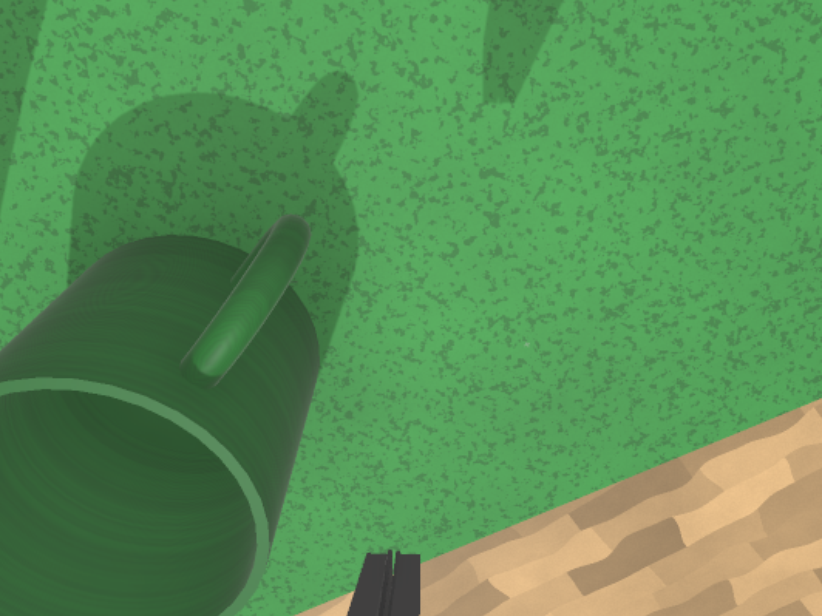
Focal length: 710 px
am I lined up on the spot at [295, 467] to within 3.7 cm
no

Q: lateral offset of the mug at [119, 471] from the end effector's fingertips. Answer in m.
left 0.102 m

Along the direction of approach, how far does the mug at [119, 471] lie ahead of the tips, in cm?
about 10.2 cm

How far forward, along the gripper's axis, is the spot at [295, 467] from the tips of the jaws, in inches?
about 5.0 in

